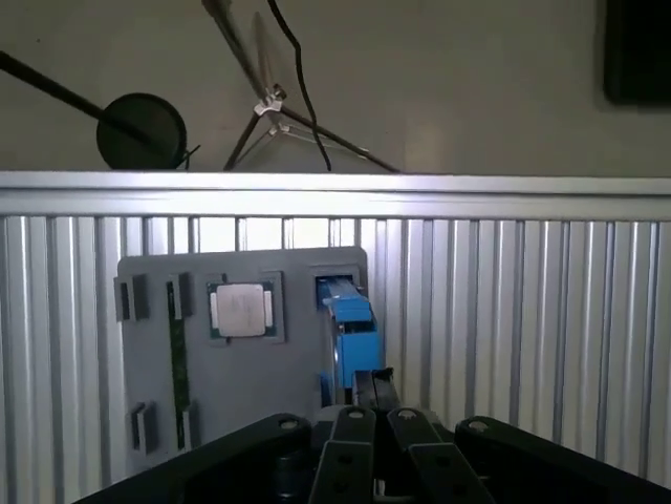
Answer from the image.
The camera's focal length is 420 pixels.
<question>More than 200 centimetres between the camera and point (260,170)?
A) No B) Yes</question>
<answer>A)</answer>
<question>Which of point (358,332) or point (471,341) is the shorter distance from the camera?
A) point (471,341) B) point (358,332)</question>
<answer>B)</answer>
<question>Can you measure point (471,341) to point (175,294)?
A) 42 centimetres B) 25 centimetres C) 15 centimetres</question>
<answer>B)</answer>
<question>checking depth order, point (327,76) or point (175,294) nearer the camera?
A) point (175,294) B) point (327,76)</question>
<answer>A)</answer>
